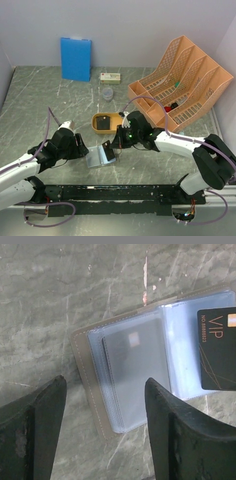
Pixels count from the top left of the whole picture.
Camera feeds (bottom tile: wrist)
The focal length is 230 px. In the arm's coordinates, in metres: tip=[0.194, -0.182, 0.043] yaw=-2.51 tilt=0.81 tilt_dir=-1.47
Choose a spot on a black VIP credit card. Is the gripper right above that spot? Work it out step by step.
Black VIP credit card: pixel (234, 348)
Spot straight below the gripper: (85, 367)
Offset right in the picture ≈ 0.109 m
Offset up in the picture ≈ 0.016 m
Picture right, in the arm's axes = (cos(yaw), sin(yaw)) = (cos(-2.51), sin(-2.51)) = (-0.807, -0.590)
Picture up, in the arm's axes = (-sin(yaw), cos(yaw)) = (0.590, -0.807)
Move = offset right × picture right + offset up × picture up = 0.109 × (-0.807, -0.590) + 0.016 × (0.590, -0.807) = (-0.079, -0.077) m
New position = tip + move = (0.194, -0.182) + (-0.079, -0.077) = (0.115, -0.259) m
Distance to move = √((-0.079)² + (-0.077)²) = 0.110 m
Lined up (within 0.02 m)? 0.110 ≥ 0.02, so no
